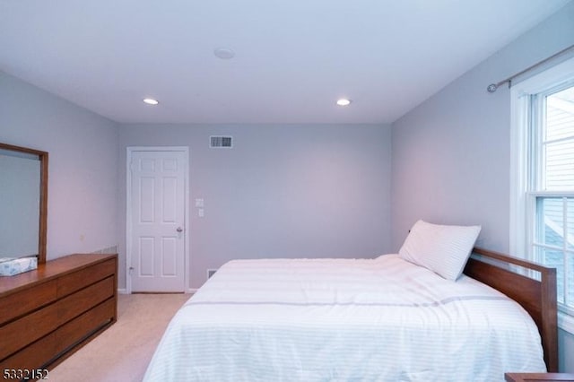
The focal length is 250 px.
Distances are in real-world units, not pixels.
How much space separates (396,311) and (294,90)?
199 cm

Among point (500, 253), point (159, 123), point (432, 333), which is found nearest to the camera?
point (432, 333)

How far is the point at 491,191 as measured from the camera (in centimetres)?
184

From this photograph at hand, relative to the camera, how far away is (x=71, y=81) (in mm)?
2236

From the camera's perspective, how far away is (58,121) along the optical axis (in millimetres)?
2598

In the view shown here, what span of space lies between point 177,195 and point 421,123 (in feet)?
10.5

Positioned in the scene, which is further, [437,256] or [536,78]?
[437,256]

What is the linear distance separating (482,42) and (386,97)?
98 centimetres

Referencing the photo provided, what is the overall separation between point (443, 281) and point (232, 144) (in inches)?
114

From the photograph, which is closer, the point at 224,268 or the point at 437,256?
the point at 437,256

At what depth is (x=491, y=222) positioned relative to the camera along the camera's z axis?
184cm

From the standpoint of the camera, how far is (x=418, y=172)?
9.32 ft

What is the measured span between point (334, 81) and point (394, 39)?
0.66 metres

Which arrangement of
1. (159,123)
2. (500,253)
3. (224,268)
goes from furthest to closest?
(159,123)
(224,268)
(500,253)

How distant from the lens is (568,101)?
56.1 inches

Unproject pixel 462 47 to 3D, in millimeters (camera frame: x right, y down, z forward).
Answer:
(1195, -975, 1735)

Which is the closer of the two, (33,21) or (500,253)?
(33,21)

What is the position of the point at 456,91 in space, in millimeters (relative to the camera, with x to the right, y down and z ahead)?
(1474, -864, 2219)

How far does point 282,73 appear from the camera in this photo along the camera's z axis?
208 centimetres

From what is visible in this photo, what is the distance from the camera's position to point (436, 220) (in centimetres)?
250

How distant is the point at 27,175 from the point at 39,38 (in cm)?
126

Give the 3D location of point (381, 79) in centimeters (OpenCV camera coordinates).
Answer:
(82, -97, 221)

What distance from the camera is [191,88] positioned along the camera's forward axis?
93.9 inches
